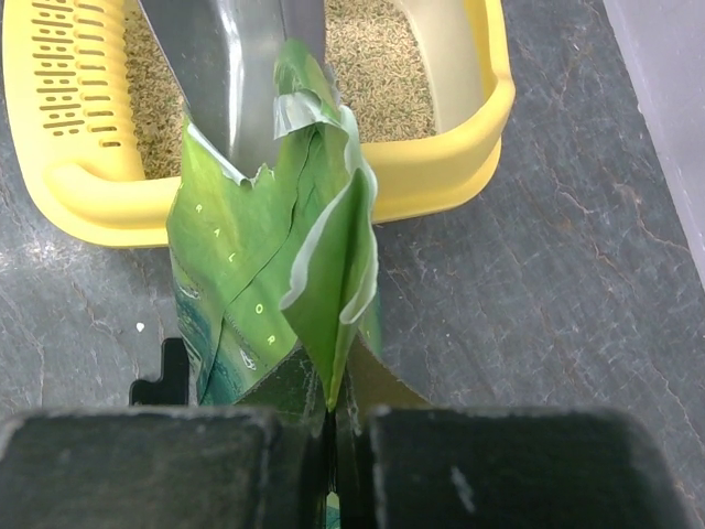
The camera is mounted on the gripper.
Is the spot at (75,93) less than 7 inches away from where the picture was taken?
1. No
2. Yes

1

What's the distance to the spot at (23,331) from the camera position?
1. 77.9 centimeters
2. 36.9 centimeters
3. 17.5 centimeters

2

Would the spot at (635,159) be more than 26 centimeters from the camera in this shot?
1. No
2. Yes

2

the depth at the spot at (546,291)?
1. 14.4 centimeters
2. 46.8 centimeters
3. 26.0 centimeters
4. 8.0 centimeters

2

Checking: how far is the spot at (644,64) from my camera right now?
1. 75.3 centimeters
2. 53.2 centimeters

2

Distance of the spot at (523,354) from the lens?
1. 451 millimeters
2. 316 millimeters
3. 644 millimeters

1

